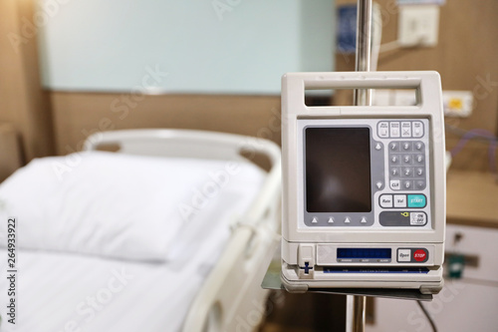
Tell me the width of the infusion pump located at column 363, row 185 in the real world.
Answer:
roughly 17.0 cm
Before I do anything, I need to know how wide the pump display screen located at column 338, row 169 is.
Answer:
roughly 6.8 cm
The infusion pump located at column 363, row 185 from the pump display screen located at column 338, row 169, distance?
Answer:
roughly 3.1 cm
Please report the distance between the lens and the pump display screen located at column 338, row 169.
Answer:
roughly 81.8 cm
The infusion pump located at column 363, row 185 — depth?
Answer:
roughly 81.5 cm
